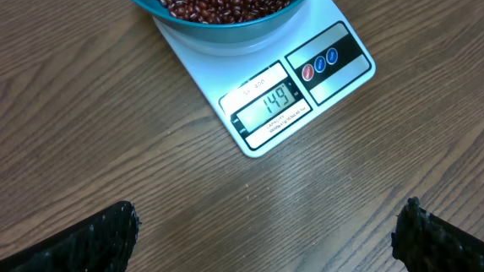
How far back from the lens is the display at x=273, y=102? Give it in millimeters.
Answer:
248
What's the lateral misalignment of the scale at x=273, y=78 relative to the jaws? Give it in millimeters.
Answer:
2 right
In gripper-forward terms, how far away is the scale at x=273, y=78 from the tips? Give it in millimeters.
Answer:
169
